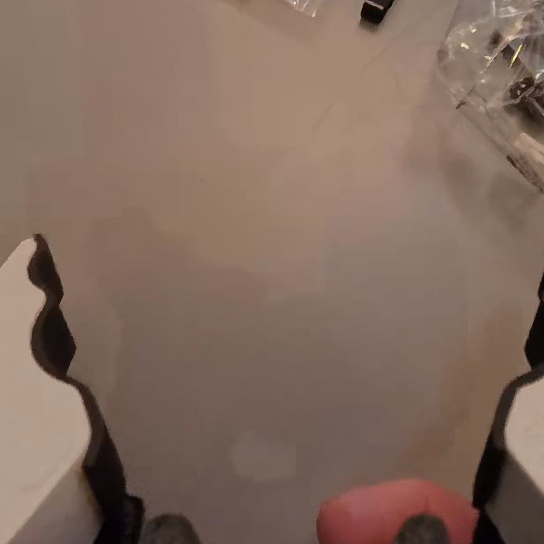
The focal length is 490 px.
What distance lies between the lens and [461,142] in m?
0.172

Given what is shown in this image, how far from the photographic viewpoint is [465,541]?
13.3 cm

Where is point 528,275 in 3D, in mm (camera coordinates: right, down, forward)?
(85, 1, 156)

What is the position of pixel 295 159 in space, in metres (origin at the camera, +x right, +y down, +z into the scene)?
(0.009, -0.040, 0.173)

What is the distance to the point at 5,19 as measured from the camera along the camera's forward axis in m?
0.196

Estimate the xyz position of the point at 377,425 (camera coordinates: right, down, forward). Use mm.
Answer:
(32, 45, 144)

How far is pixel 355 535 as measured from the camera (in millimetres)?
135

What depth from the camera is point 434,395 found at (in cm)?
14.6

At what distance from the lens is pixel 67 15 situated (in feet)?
0.643

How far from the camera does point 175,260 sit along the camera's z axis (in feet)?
0.536

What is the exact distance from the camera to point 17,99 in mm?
185

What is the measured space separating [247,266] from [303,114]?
6.2 cm

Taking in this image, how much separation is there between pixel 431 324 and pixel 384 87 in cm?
9.1

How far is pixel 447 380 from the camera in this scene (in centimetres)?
14.7
